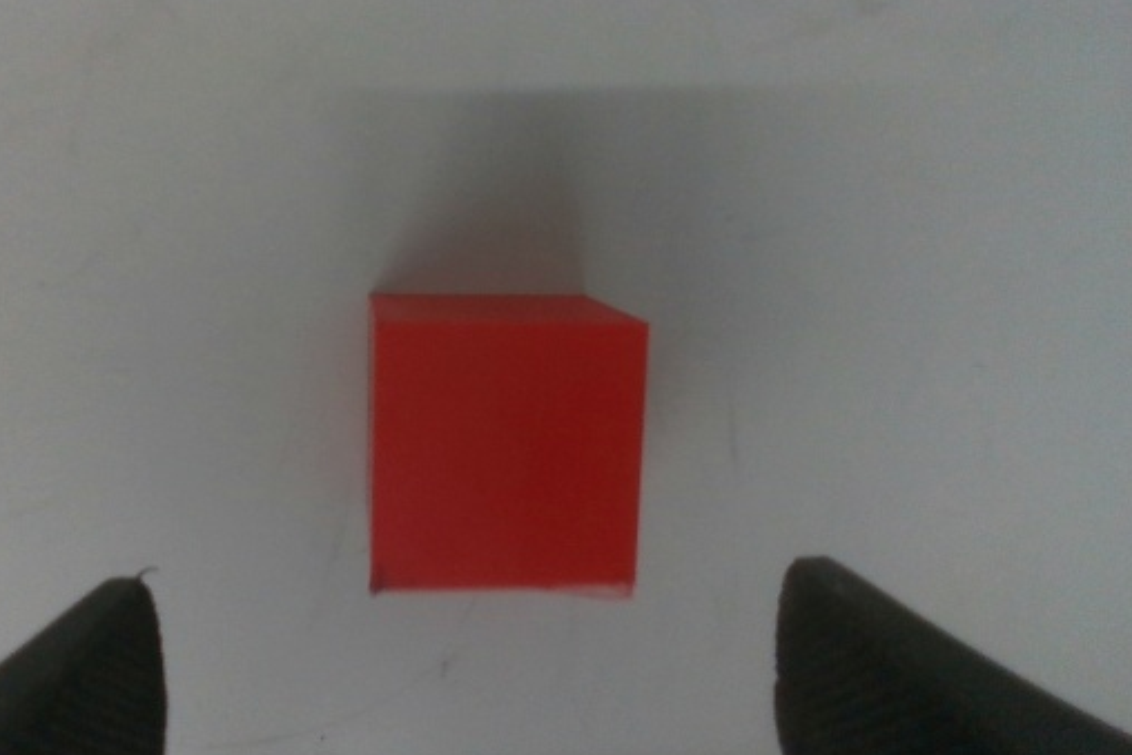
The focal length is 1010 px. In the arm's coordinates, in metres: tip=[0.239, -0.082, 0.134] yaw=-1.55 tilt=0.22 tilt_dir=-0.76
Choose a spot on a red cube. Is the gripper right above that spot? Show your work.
Red cube: pixel (504, 439)
Where the gripper would land: (412, 505)
Error right in the picture: about 0.016 m
Error up in the picture: about 0.010 m
Picture right, in the arm's axes = (cos(yaw), sin(yaw)) = (cos(-1.55), sin(-1.55)) = (0.021, -1.000)
Picture up, in the arm's axes = (-sin(yaw), cos(yaw)) = (1.000, 0.021)
Move = error right * picture right + error up * picture up = 0.016 * (0.021, -1.000) + 0.010 * (1.000, 0.021) = (0.010, -0.016) m
New position = tip + move = (0.239, -0.082) + (0.010, -0.016) = (0.249, -0.098) m
Length of the move = sqrt(0.010^2 + (-0.016)^2) = 0.019 m
Lined up (within 0.02 m)? 0.019 < 0.02, so yes
